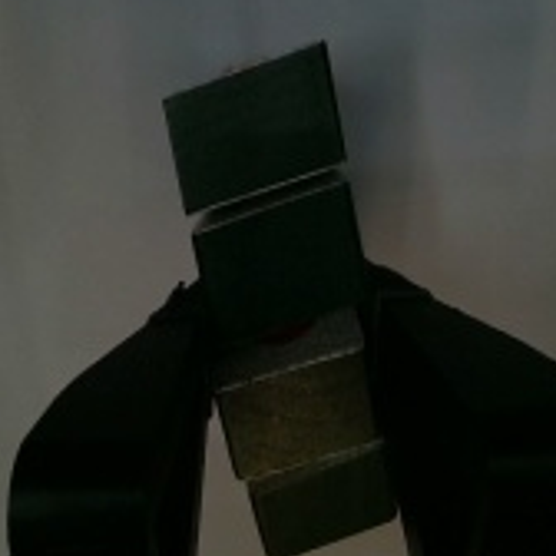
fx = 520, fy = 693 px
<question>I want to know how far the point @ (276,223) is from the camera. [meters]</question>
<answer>0.099</answer>
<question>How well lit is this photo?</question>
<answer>Poorly; it's very dark.</answer>
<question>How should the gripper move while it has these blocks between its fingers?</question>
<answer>Slowly and steadily, so they don't topple.</answer>
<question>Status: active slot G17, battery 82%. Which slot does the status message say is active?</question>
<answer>G17</answer>
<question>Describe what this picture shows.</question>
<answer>Two dark gripper fingers sit on either side of a tilted stack of blocks, dark green ones at the top and yellowish and greenish ones below, against a plain greyish background.</answer>
